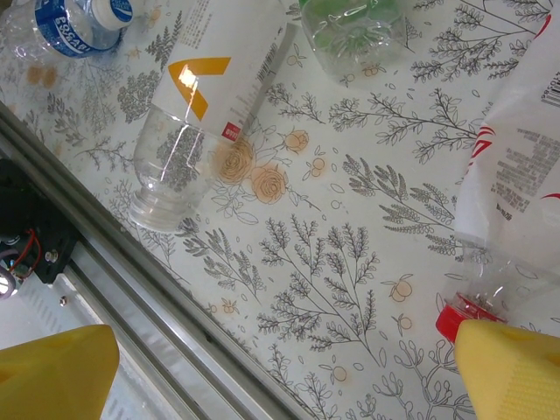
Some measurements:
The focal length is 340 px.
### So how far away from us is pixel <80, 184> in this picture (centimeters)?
Looks like 37.7 centimetres.

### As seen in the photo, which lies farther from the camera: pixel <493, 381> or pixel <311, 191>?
Pixel <311, 191>, it's more distant.

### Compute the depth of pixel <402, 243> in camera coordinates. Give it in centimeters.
Pixel <402, 243> sits about 21.1 centimetres away.

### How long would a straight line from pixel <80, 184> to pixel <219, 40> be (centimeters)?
It's about 25.8 centimetres.

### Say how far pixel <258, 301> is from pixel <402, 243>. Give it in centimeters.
It's about 11.2 centimetres.

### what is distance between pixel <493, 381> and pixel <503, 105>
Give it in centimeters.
Just about 14.4 centimetres.

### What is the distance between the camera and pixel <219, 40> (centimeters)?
It's roughly 21.5 centimetres from the lens.

